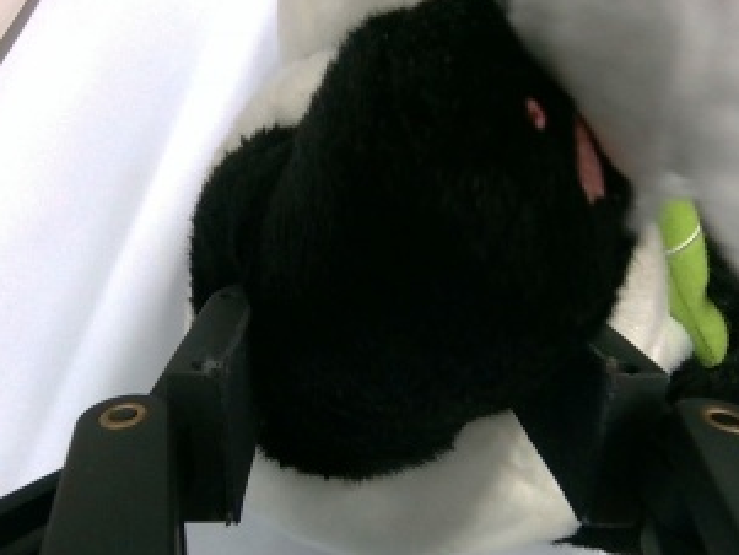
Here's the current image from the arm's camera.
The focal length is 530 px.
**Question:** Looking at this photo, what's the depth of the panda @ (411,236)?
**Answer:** 72 mm

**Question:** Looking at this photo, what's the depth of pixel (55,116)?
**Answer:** 226 mm

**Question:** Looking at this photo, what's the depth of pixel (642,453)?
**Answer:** 76 mm

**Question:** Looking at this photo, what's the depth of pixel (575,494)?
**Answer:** 81 mm

